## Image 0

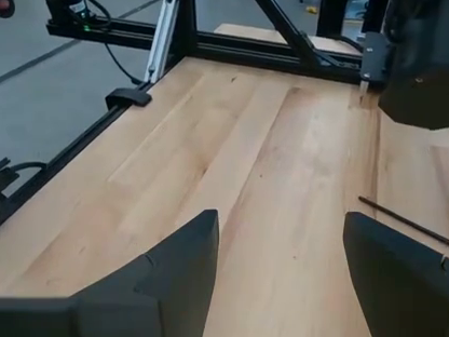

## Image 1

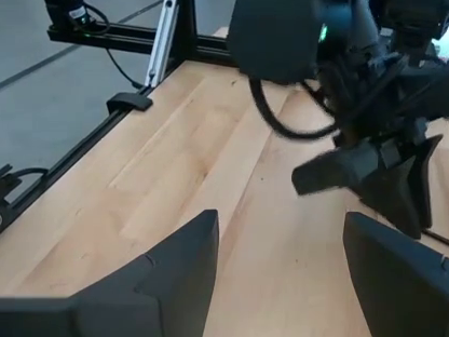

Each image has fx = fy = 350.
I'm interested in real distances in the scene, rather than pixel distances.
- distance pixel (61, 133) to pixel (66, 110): 22.4 cm
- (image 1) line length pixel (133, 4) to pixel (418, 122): 363.5 cm
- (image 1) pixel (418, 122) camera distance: 26.3 cm
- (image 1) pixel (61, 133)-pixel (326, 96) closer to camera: Pixel (326, 96)
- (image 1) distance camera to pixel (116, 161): 41.1 cm
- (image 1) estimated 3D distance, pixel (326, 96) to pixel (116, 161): 24.8 cm
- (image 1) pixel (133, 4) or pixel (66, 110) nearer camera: Pixel (66, 110)
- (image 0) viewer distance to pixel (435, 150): 41.4 cm
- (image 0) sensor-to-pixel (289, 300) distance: 27.0 cm
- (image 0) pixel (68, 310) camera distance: 3.7 cm
